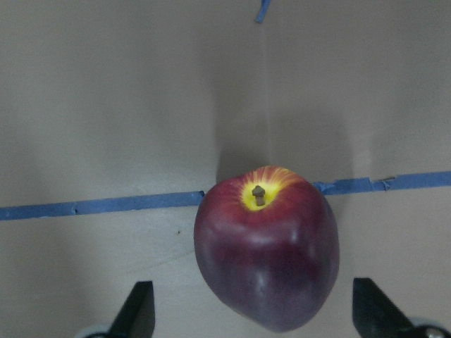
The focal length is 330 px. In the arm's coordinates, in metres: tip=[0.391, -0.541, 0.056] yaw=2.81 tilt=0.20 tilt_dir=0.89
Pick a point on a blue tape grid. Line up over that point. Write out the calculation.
Blue tape grid: at (431, 179)
Where the gripper would land: (251, 286)
Gap right in the image ≈ 0.108 m
Gap up in the image ≈ 0.036 m
Image right, in the arm's axes = (cos(yaw), sin(yaw)) = (cos(2.81), sin(2.81)) = (-0.946, 0.326)
Image up, in the arm's axes = (-sin(yaw), cos(yaw)) = (-0.326, -0.946)
Move = gap right * image right + gap up * image up = 0.108 * (-0.946, 0.326) + 0.036 * (-0.326, -0.946) = (-0.114, 0.001) m
Goal = tip + move = (0.391, -0.541) + (-0.114, 0.001) = (0.277, -0.540) m
Length of the move = sqrt((-0.114)^2 + 0.001^2) = 0.114 m
Lined up before the move (within 0.02 m)? 0.114 >= 0.02, so no
